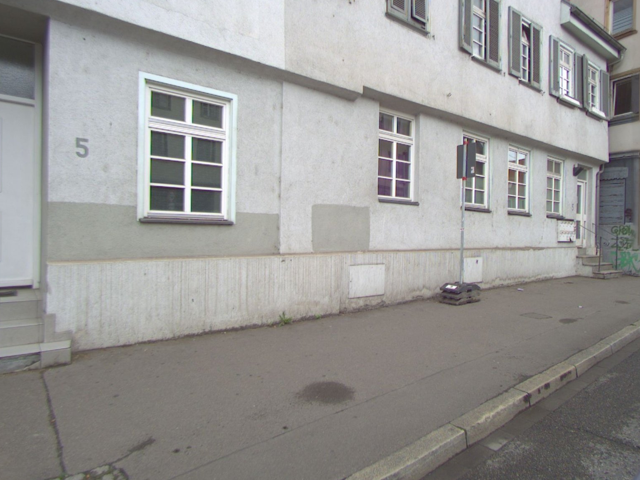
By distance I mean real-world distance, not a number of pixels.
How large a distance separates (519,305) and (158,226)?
6.11 metres

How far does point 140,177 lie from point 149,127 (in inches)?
23.9

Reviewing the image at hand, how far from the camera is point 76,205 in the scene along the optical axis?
4.62 meters

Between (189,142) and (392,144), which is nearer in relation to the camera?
(189,142)

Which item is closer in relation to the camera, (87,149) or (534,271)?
(87,149)

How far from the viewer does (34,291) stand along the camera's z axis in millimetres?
4929

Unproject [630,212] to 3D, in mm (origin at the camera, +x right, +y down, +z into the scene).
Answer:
(10203, -859, 13003)

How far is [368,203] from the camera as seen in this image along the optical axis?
23.3 feet

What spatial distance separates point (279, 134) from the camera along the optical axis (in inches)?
239

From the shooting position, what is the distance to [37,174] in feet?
16.4

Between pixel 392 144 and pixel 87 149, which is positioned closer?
pixel 87 149

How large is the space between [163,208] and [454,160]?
232 inches

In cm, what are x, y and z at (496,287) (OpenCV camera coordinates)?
(404, 105, 925)

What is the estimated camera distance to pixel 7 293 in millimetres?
4824

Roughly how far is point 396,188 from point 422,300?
82.3 inches

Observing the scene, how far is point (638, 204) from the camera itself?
504 inches

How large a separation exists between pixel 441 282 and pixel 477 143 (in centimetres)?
331

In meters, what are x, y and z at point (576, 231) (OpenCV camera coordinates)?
(7.66, -0.23, 11.94)

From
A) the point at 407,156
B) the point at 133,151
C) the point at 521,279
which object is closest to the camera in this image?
the point at 133,151

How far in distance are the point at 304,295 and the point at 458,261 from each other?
387cm

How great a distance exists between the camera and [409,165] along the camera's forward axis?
802cm

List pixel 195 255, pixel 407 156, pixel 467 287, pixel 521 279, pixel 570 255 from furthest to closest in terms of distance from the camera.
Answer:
pixel 570 255
pixel 521 279
pixel 407 156
pixel 467 287
pixel 195 255

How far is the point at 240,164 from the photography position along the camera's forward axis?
225 inches
